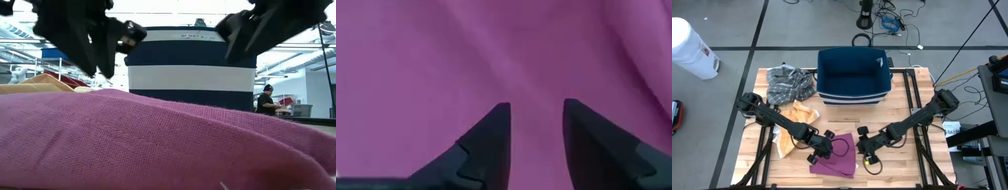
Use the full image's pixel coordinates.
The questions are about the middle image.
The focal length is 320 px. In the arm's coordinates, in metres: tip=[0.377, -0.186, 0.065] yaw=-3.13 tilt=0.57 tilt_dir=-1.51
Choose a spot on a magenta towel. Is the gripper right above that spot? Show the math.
Magenta towel: pixel (486, 30)
Going straight down, the gripper lands at: (532, 125)
Error right in the image ≈ -0.026 m
Error up in the image ≈ 0.053 m
Image right, in the arm's axes = (cos(yaw), sin(yaw)) = (cos(-3.13), sin(-3.13)) = (-1.000, -0.012)
Image up, in the arm's axes = (-sin(yaw), cos(yaw)) = (0.012, -1.000)
Move = error right × image right + error up × image up = -0.026 × (-1.000, -0.012) + 0.053 × (0.012, -1.000) = (0.027, -0.053) m
New position = tip + move = (0.377, -0.186) + (0.027, -0.053) = (0.404, -0.239) m
Length of the move = √(0.027² + (-0.053)²) = 0.059 m
Lined up (within 0.02 m)? 0.059 ≥ 0.02, so no
